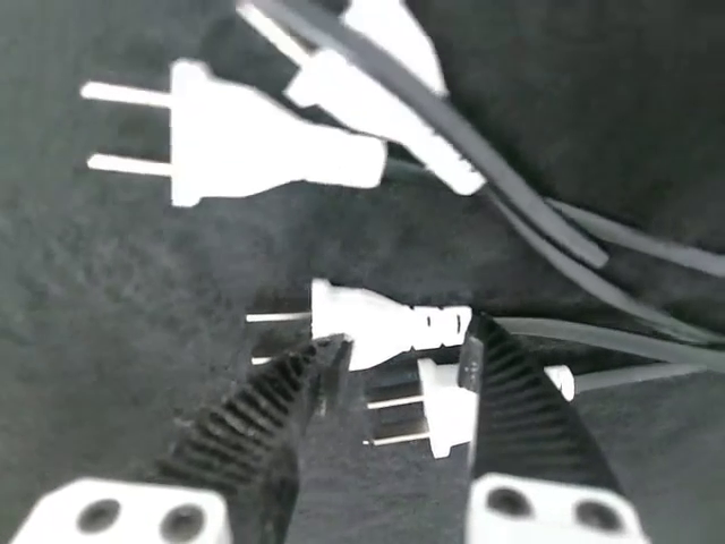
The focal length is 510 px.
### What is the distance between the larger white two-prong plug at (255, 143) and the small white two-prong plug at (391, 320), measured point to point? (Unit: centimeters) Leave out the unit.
4.9

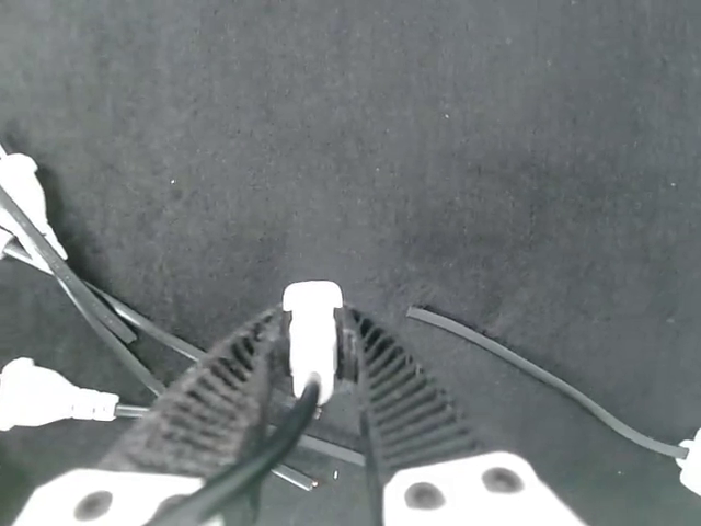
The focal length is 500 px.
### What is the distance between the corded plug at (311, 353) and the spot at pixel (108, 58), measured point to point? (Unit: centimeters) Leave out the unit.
13.7

